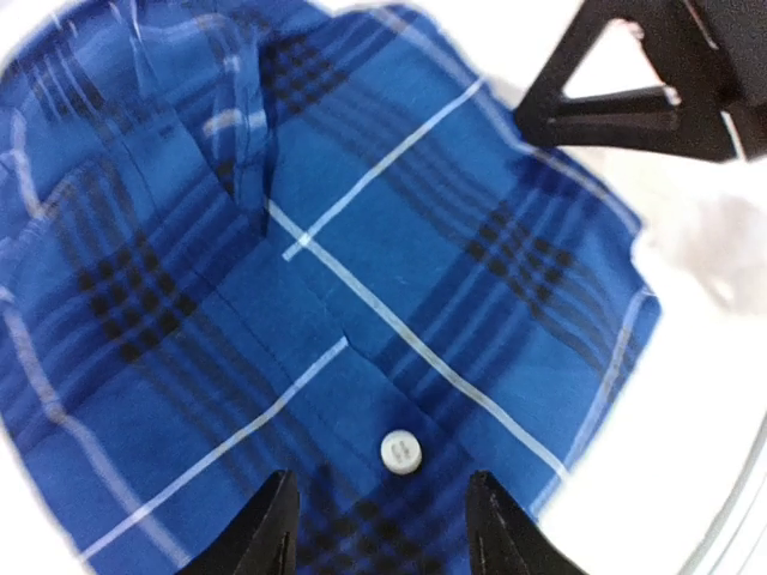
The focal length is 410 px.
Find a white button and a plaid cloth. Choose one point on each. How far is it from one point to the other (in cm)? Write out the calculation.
White button: at (400, 448), depth ≈ 12.5 cm
Plaid cloth: at (289, 246), depth ≈ 14.9 cm
Offset in the image plane ≈ 7.8 cm
Depth offset = 14.9 − 12.5 = 2.4 cm
Distance = √(offset in the image plane² + depth offset²) = √(7.8² + 2.4²) = 8.2 cm
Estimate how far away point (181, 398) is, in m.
0.129
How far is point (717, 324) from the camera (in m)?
0.180
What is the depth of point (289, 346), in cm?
13.9
